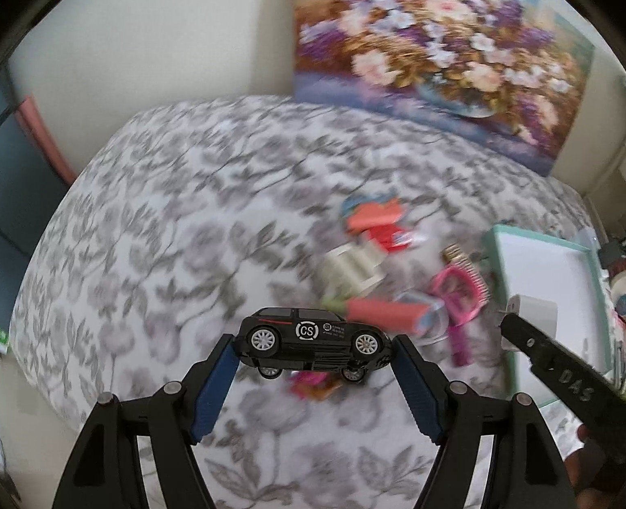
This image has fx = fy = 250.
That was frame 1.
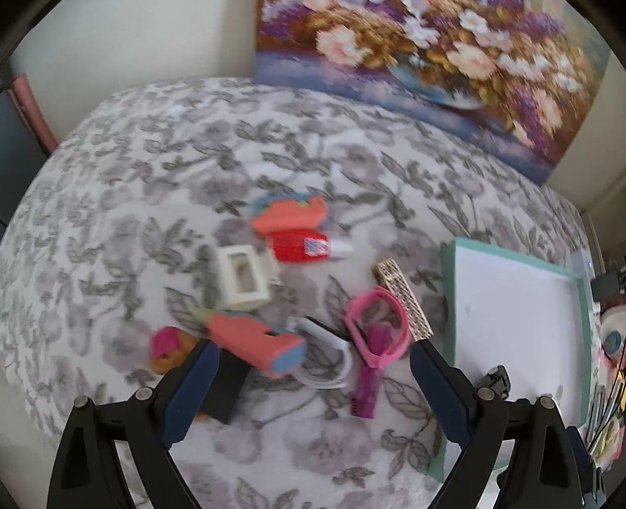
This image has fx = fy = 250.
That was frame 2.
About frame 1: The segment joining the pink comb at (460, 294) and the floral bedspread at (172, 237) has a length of 35.7 cm.
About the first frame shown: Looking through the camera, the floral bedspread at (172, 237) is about 28.5 cm away.
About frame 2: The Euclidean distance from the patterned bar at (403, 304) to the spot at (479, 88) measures 36.6 cm.
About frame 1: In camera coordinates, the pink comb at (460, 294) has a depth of 24.5 cm.
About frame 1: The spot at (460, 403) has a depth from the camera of 5.6 cm.
